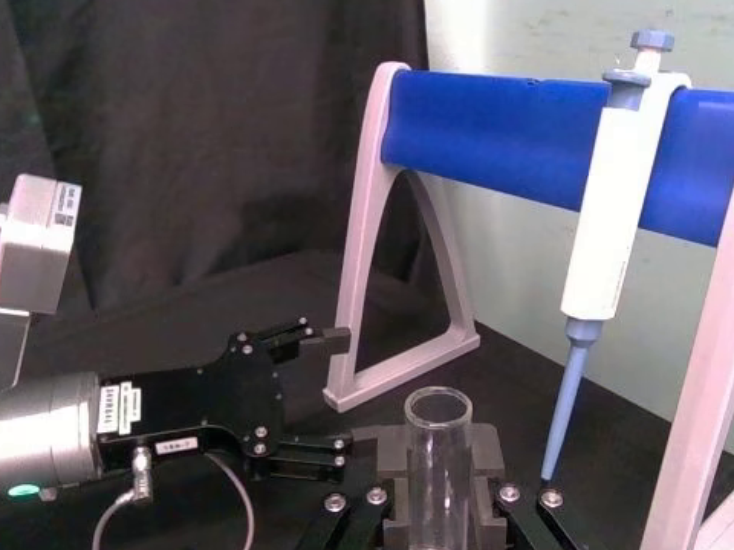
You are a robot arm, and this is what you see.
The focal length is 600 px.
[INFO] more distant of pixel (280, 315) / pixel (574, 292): pixel (280, 315)
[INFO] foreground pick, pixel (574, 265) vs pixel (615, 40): pixel (574, 265)
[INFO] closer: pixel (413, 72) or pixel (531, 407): pixel (413, 72)
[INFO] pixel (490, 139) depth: 37.3 cm
